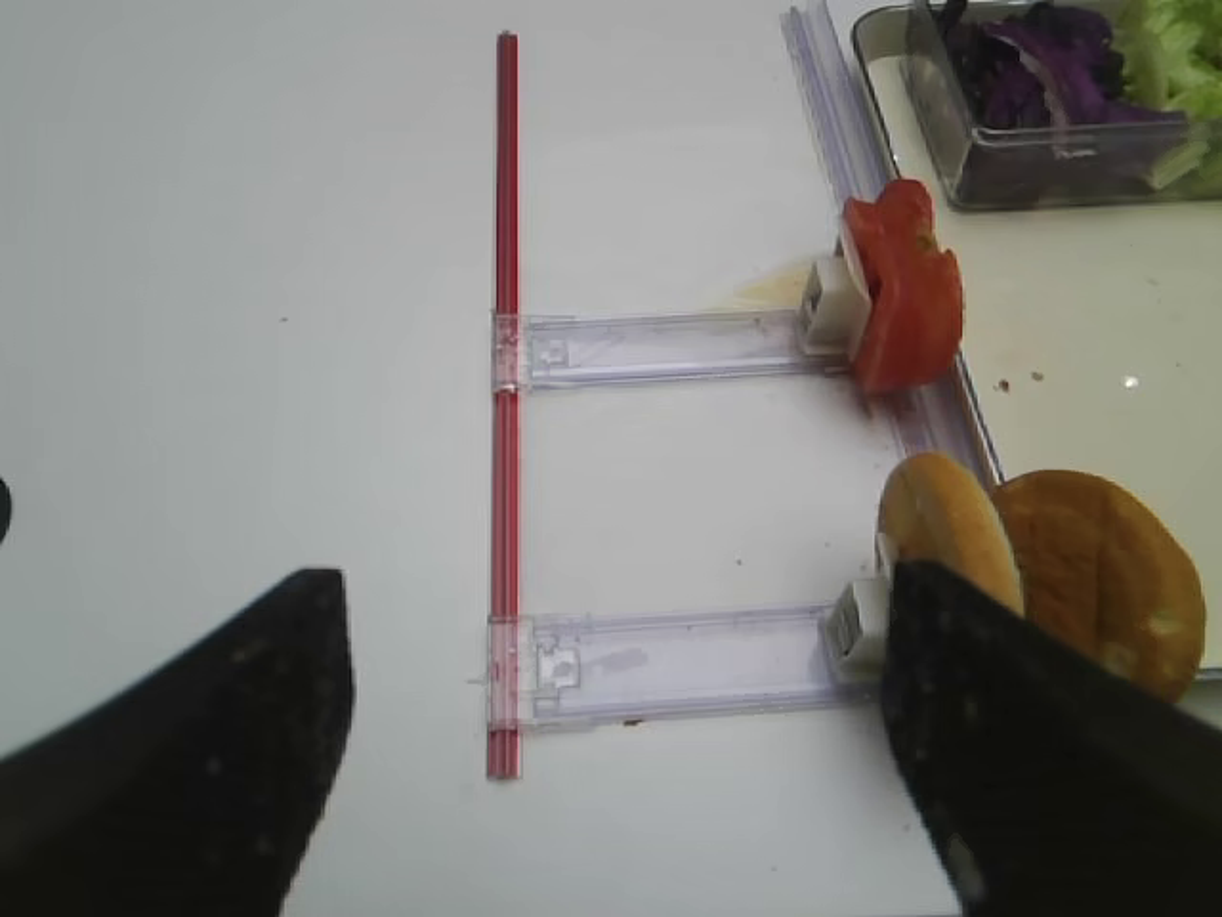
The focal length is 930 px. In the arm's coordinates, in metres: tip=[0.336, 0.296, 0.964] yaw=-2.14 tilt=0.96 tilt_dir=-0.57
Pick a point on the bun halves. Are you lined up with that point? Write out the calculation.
Bun halves: pixel (1041, 572)
Going straight down, the gripper lands at: (615, 870)
Error right in the picture ≈ 0.131 m
Error up in the picture ≈ 0.073 m
Picture right, in the arm's axes = (cos(yaw), sin(yaw)) = (cos(-2.14), sin(-2.14)) = (-0.539, -0.842)
Picture up, in the arm's axes = (-sin(yaw), cos(yaw)) = (0.842, -0.539)
Move = error right × picture right + error up × picture up = 0.131 × (-0.539, -0.842) + 0.073 × (0.842, -0.539) = (-0.009, -0.150) m
Goal = tip + move = (0.336, 0.296) + (-0.009, -0.150) = (0.327, 0.146) m
Distance to move = √((-0.009)² + (-0.150)²) = 0.150 m
Lined up (within 0.02 m)? 0.150 ≥ 0.02, so no
